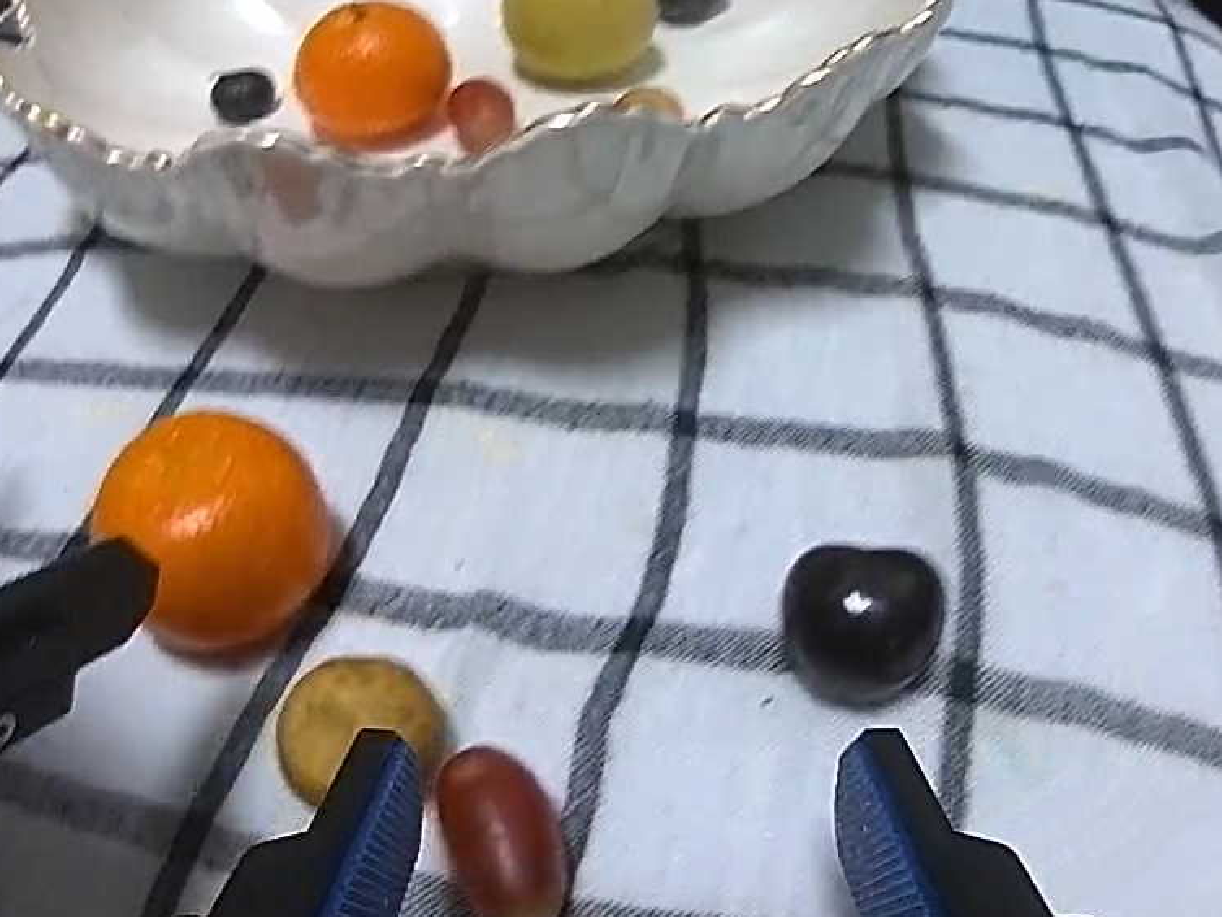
Prompt: From the camera's angle, does the red oval fruit at 499,825 head right if it's pushed away from the dark cherry at 860,612?
Response: no

Prompt: If the dark cherry at 860,612 and the red oval fruit at 499,825 swapped places, which one would move leftward in the picture, the red oval fruit at 499,825 or the dark cherry at 860,612?
Response: the dark cherry

Prompt: Rotating the picture 90 degrees counterclockwise, which would sit farther left, the dark cherry at 860,612 or the red oval fruit at 499,825?
Response: the dark cherry

